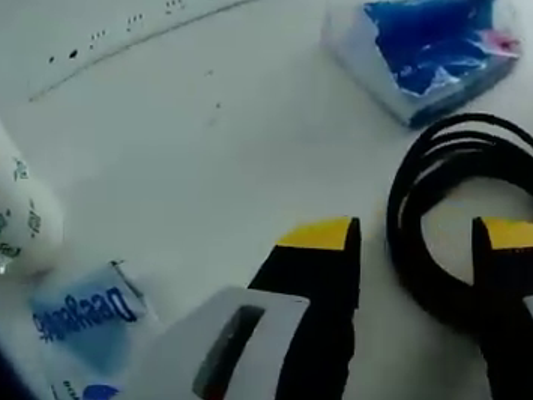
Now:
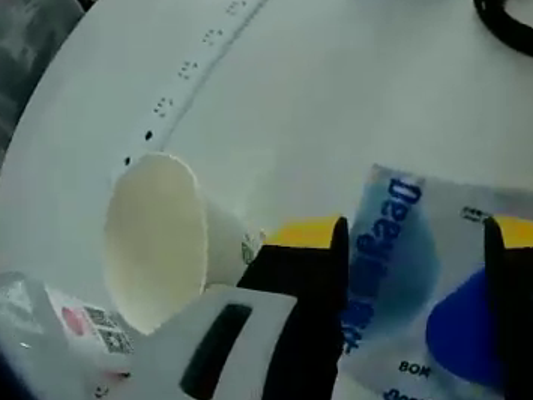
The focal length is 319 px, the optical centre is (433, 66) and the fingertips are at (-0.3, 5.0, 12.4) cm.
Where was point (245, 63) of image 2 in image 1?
[167, 56]
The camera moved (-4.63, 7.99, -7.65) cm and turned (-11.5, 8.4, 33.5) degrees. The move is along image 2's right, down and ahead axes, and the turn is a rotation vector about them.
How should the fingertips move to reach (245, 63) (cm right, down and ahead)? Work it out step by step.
Match in image 1: (167, 56)
Lens distortion: too large to triangulate
Depth by eye ≈ 24.9 cm
Right of the camera ≈ -16.8 cm
Down from the camera ≈ -0.3 cm
Offset = (right, down, depth) − fingertips = (-16.8, -0.3, 24.9) − (-0.3, 5.0, 12.4) = (-16.5, -5.3, 12.5) cm
Between the fingers? no
